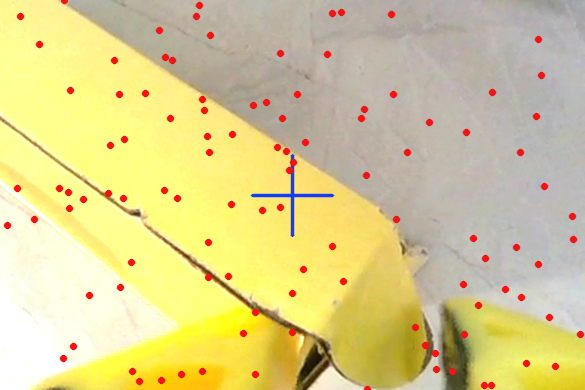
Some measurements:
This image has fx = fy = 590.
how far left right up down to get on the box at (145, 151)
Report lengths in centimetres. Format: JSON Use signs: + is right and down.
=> {"right_cm": -4, "down_cm": -2}
